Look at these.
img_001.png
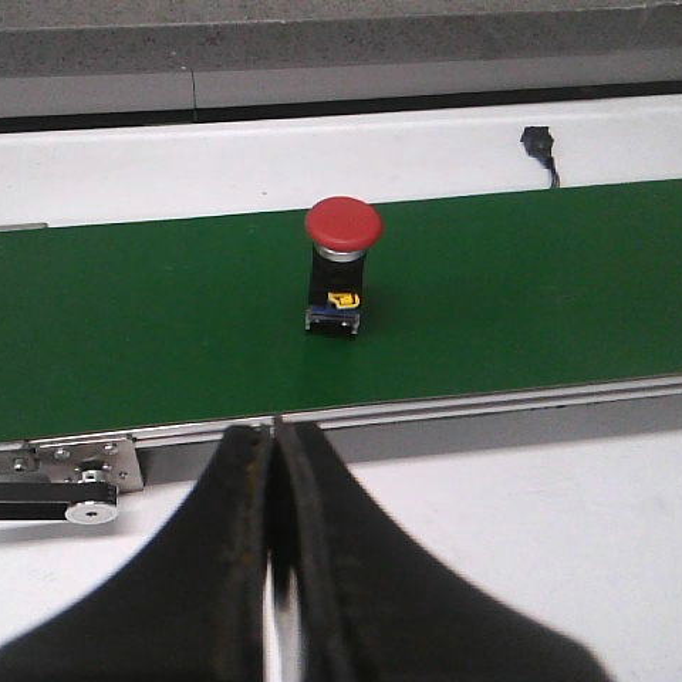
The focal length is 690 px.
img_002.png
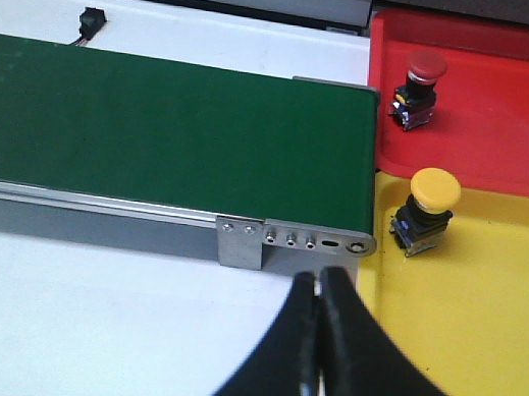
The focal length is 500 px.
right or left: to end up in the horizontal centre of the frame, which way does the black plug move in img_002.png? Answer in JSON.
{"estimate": "right"}
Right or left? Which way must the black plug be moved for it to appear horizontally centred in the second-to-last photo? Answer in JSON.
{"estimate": "left"}
